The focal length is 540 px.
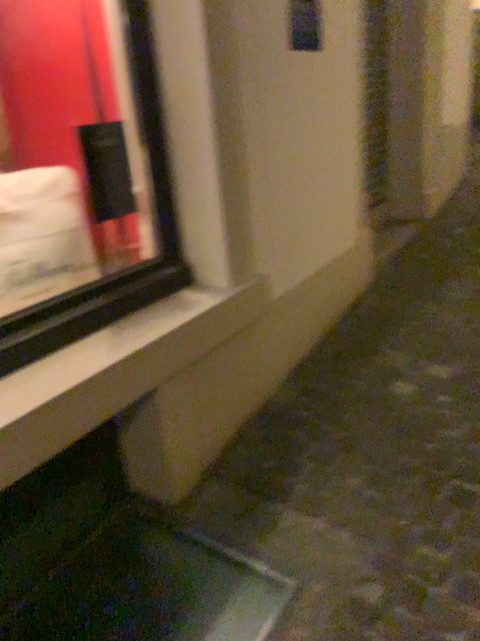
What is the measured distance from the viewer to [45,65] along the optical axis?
2.01 metres

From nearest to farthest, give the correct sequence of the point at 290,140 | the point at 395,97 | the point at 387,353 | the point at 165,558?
the point at 165,558, the point at 290,140, the point at 387,353, the point at 395,97

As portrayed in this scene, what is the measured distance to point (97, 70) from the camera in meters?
1.88

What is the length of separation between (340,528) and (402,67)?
3.27 metres

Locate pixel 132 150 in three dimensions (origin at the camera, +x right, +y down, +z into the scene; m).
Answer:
(-0.36, -0.55, 1.81)

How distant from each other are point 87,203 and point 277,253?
812 millimetres

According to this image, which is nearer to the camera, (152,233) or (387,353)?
(152,233)

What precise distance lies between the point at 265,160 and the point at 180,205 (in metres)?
0.49

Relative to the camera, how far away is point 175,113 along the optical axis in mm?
1721

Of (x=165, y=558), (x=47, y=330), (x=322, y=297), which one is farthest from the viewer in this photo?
(x=322, y=297)

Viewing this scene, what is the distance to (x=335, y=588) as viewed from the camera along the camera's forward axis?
4.83 feet

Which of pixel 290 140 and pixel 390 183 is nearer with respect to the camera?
pixel 290 140

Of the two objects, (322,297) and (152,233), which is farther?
(322,297)

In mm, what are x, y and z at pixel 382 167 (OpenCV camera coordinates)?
(1069, -1083, 4016)

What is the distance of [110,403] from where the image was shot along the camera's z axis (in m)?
1.51

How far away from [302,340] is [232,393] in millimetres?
607

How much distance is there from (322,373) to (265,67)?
1.27 meters

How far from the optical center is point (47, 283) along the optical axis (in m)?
1.68

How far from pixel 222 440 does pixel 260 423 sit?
0.17m

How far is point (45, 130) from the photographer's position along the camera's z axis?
214 centimetres

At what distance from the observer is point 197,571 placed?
1.57 meters

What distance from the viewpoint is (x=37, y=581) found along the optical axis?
157 cm

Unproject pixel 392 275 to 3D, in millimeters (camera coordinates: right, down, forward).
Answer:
(930, -230, 3264)
